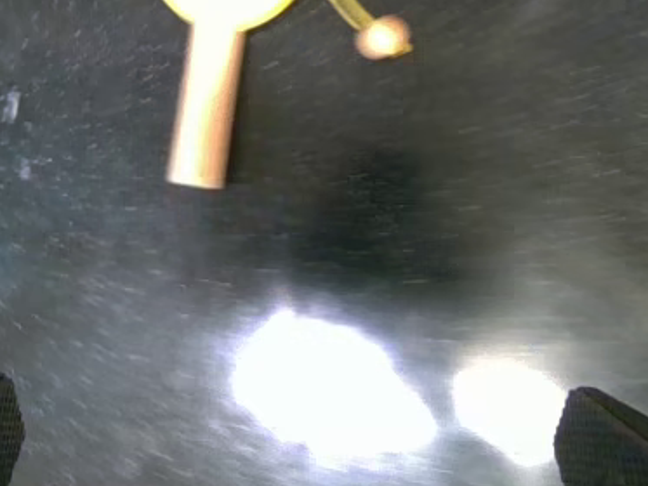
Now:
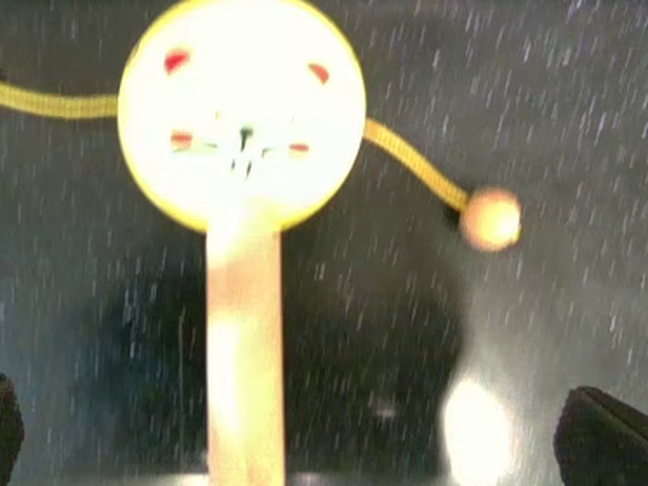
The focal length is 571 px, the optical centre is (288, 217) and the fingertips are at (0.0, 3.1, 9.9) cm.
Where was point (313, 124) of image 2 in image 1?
out of view
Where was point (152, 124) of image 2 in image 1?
out of view
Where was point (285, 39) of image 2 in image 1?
out of view
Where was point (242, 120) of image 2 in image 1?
out of view
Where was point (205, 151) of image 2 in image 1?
out of view
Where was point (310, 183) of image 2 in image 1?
out of view
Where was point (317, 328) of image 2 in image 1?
[263, 99]
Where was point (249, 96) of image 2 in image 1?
out of view
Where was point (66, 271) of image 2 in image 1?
[117, 47]
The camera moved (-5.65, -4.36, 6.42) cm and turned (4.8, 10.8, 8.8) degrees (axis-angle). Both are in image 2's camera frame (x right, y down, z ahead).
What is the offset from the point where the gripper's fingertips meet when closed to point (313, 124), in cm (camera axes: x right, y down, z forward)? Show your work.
Same point in image 1: out of view, so can't triangulate
Depth by eye ≈ 11.7 cm
Right of the camera = (x − centre x) × depth ÷ focal length = (313 − 288) × 11.7 ÷ 571 = 0.5 cm
Down from the camera = (y − centre y) × depth ÷ focal length = (124 − 217) × 11.7 ÷ 571 = -1.9 cm
From the fingertips = (right, down, depth) − fingertips = (0.5, -1.9, 11.7) − (0.0, 3.1, 9.9) = (0.5, -5.0, 1.8) cm
Between the fingers? no
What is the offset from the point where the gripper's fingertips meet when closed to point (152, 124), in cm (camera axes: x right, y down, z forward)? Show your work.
Same point in image 1: out of view, so can't triangulate
Depth by eye ≈ 11.6 cm
Right of the camera = (x − centre x) × depth ÷ focal length = (152 − 288) × 11.6 ÷ 571 = -2.8 cm
Down from the camera = (y − centre y) × depth ÷ focal length = (124 − 217) × 11.6 ÷ 571 = -1.9 cm
From the fingertips = (right, down, depth) − fingertips = (-2.8, -1.9, 11.6) − (0.0, 3.1, 9.9) = (-2.8, -5.0, 1.7) cm
Between the fingers? no
